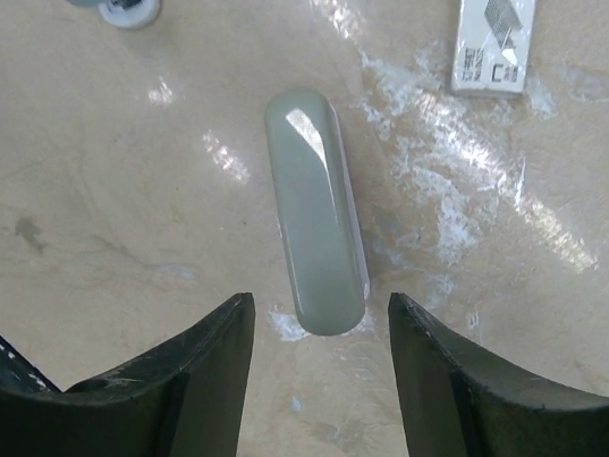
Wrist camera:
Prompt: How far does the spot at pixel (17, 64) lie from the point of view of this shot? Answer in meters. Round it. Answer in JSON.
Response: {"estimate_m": 0.25}

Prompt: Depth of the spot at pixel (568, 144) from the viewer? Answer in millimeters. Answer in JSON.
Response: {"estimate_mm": 202}

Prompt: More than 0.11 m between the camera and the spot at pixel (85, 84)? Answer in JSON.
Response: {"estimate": true}

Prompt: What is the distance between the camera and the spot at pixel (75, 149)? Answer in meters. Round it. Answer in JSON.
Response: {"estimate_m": 0.25}

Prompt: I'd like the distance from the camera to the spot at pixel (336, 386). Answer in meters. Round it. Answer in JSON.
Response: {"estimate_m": 0.25}

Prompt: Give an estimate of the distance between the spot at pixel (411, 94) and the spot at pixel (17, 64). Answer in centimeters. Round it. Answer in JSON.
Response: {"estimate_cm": 21}

